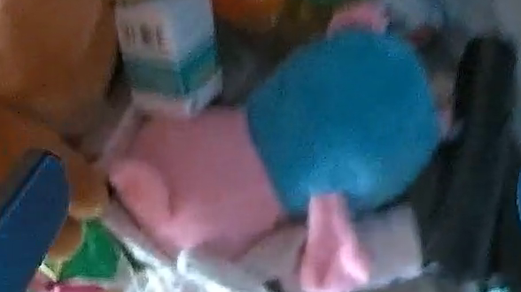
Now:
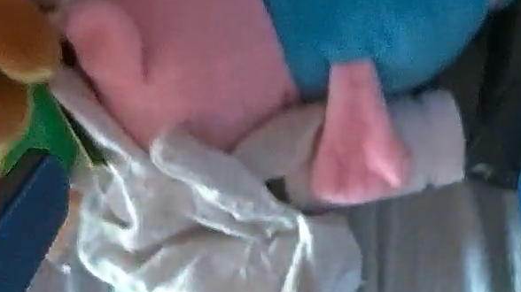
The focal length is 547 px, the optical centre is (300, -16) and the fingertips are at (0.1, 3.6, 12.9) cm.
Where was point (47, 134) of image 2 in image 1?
[97, 248]
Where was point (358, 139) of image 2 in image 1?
[332, 249]
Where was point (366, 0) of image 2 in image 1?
[336, 147]
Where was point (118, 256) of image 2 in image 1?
out of view
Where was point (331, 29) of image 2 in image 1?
[309, 169]
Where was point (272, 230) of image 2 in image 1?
out of view
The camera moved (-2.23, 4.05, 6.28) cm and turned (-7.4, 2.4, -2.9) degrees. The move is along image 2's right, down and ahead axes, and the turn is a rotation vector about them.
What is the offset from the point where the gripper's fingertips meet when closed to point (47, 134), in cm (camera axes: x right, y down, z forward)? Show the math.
Match in image 1: (97, 248)
Lens distortion: too large to triangulate
Depth by eye ≈ 20.6 cm
Right of the camera ≈ -10.6 cm
Down from the camera ≈ 6.3 cm
Offset = (right, down, depth) - fingertips = (-10.6, 6.3, 20.6) - (0.1, 3.6, 12.9) = (-10.7, 2.7, 7.7) cm
Between the fingers? no
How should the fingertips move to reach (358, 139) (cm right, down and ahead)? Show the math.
Match in image 1: (332, 249)
Lens distortion: significant, but it mostly cancels in the depth
Corrected for the turn = (332, 249) rotated by (7.4, -2.4, 2.9) degrees = (297, 167)
Disparity in x = 297 - 358 = -61 px
Pixels from centre = 297 - 300 = -3 px
Depth = (focal length × move right - pixels from centre × move ahead) / disparity = (547 × (-2.23) - (-3) × 6.28) / (-61) = (-1219.81 - (-18.84)) / (-61) = -1200.97 / (-61) = 19.7 cm
Right of the camera ≈ 2.2 cm
Down from the camera ≈ 5.8 cm
Offset = (right, down, depth) - fingertips = (2.2, 5.8, 19.7) - (0.1, 3.6, 12.9) = (2.1, 2.2, 6.8) cm
Between the fingers? no
